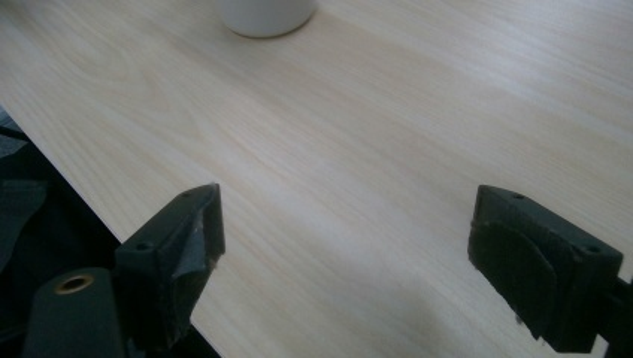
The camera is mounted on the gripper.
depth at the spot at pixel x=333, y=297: 13 cm
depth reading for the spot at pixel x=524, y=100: 18 cm
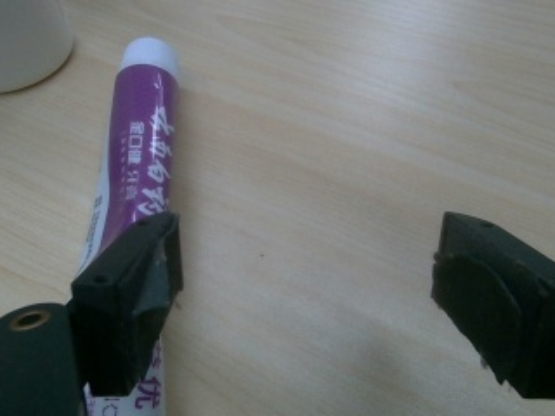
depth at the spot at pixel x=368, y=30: 22 cm
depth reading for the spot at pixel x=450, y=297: 9 cm
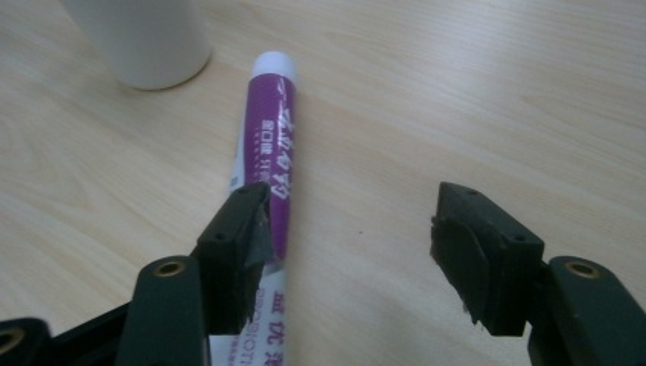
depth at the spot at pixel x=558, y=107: 20 cm
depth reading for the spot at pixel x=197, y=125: 20 cm
